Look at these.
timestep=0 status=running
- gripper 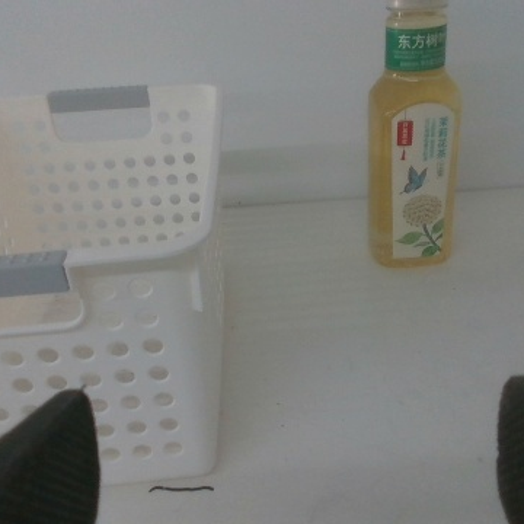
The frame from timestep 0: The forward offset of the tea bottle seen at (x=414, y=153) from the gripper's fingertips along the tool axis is 14.2 inches.
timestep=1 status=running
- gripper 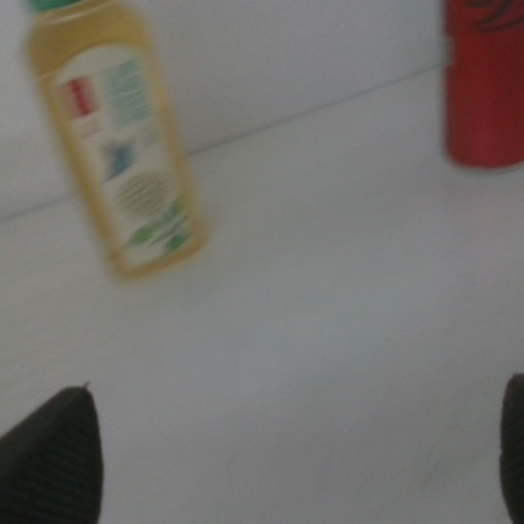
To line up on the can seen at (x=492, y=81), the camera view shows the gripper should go up.
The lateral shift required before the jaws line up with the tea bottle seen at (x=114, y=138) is 3.4 inches to the left.
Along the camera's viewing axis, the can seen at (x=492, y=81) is 13.6 inches out.
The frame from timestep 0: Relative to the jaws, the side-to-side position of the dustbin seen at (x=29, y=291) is 3.9 inches to the left.
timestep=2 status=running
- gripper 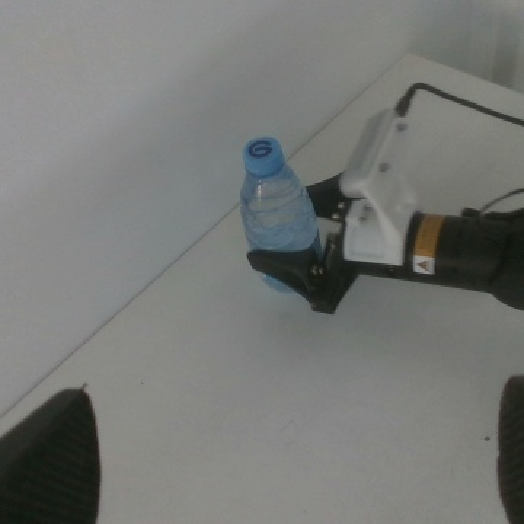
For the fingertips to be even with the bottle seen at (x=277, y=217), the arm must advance 16.6 inches.
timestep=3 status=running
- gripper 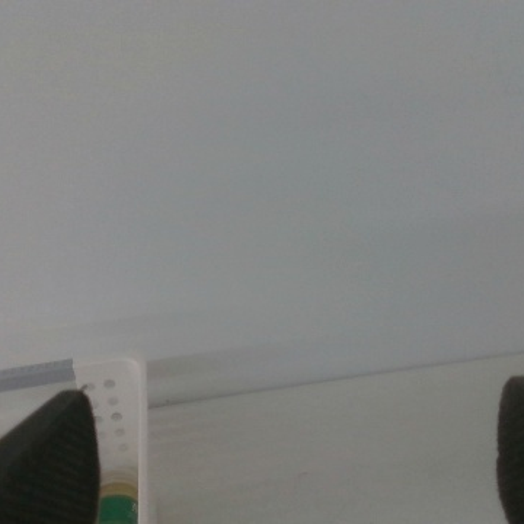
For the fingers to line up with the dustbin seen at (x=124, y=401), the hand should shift 4.9 inches to the left.
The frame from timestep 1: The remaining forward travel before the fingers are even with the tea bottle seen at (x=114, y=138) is 9.3 inches.
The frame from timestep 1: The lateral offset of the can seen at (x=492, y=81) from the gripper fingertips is 4.3 inches to the right.
